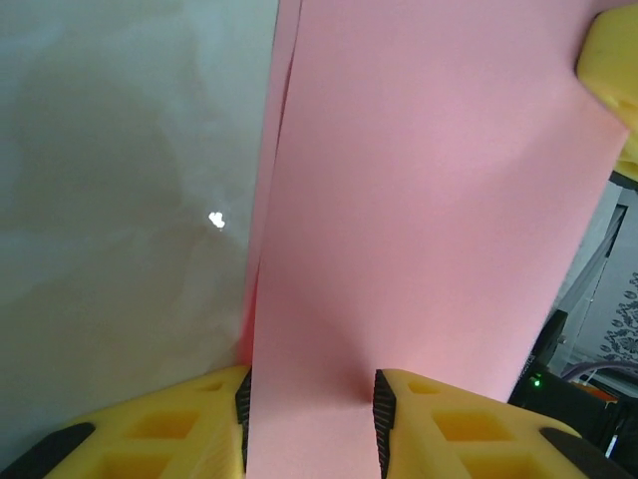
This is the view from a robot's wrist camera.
Prompt: How far is the paper seen at (x=429, y=250) from where the picture was taken? No need to be exact. Don't use digits.
Response: One hundred eleven millimetres

Prompt: Which one's nearer, the spot at pixel (x=588, y=311) or the spot at pixel (x=273, y=167)?
Response: The spot at pixel (x=273, y=167)

Prompt: Need to know if the spot at pixel (x=556, y=363) is further from the camera than the spot at pixel (x=429, y=166). Return a boolean.
Response: True

